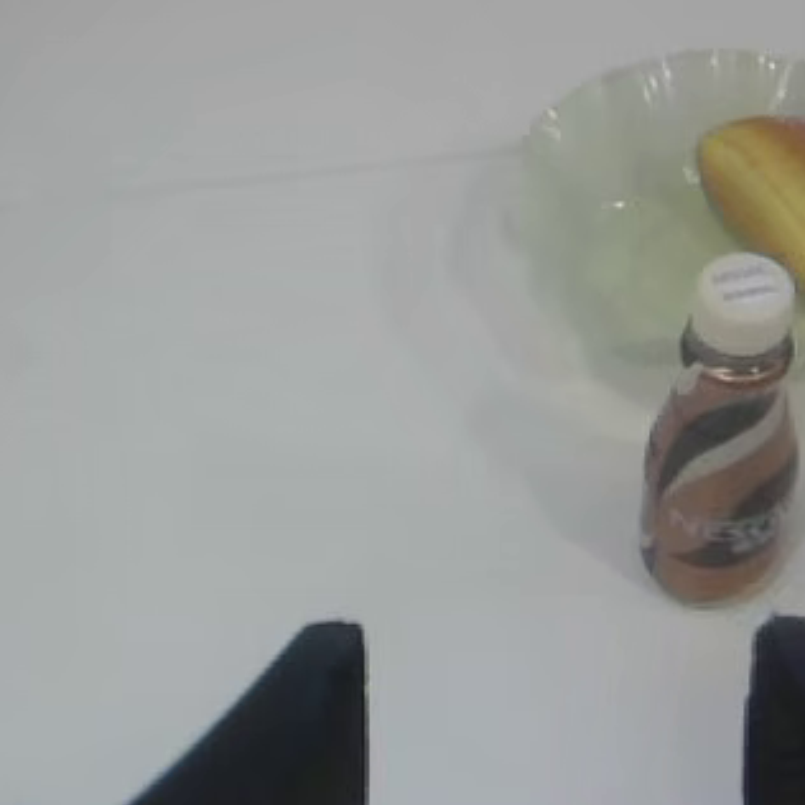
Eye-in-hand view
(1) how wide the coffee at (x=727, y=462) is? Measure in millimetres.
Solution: ~48 millimetres
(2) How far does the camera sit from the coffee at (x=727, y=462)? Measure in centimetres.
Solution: ~43 centimetres
